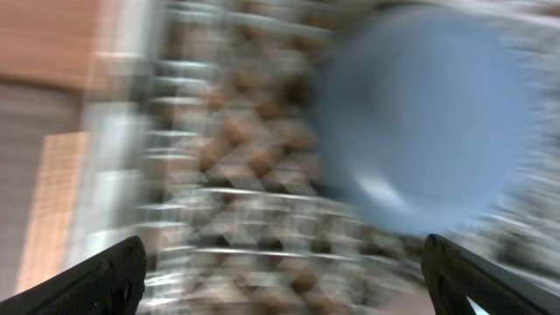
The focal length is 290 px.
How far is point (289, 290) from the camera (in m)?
0.28
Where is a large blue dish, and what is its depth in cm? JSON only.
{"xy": [430, 114], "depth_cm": 20.6}
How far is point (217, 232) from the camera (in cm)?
26.9
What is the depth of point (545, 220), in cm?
33.0
